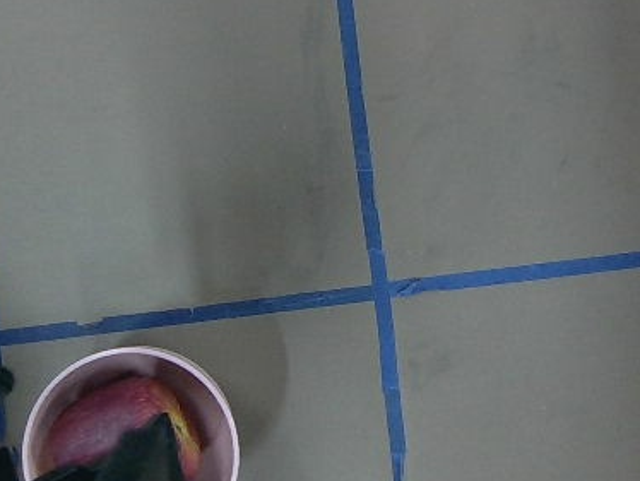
1. The bowl at (197, 392) — depth in meters?
Seen from the camera, the bowl at (197, 392) lies at a depth of 0.475 metres.
2. The bowl at (197, 392), left or right of the fingertips, and how much in meters?
The side offset from the fingertips to the bowl at (197, 392) works out to 0.102 metres left.
3. How far is it, along the gripper's heading, from the fingertips to the apple in meters?
The apple lies ahead of the gripper tips, along the gripper axis, by 0.277 metres.
4. How far must I translate sideways so my jaws align with the apple in meters?
The horizontal offset in the image from the tool tip to the apple is 0.162 metres left.
